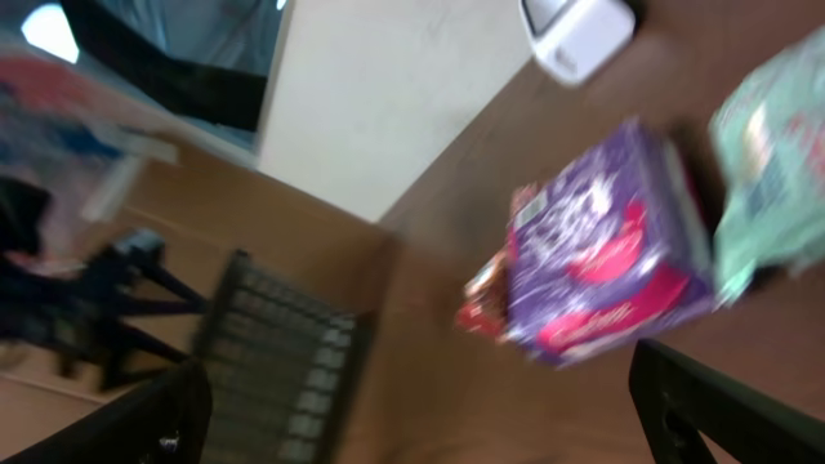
Determine whether the purple foil snack packet must move left or right to become horizontally centred in the image. -> Left
Considering only the image's vertical axis, to reach the purple foil snack packet, which way does the white rounded barcode scanner need to move? -> Down
Where the purple foil snack packet near x=611, y=270 currently is, that's where the pale teal soft pouch near x=768, y=120 should go; what's the move in the camera's left/right, up/down and forward/back directions? Measure in inches. -> 2.4in to the left, 2.8in down and 1.0in forward
To reach where the pale teal soft pouch sits, must the white rounded barcode scanner move closer to the camera or farther from the camera? -> Closer
Which way — left or right — should the gripper slide to line up with the white rounded barcode scanner? -> Right
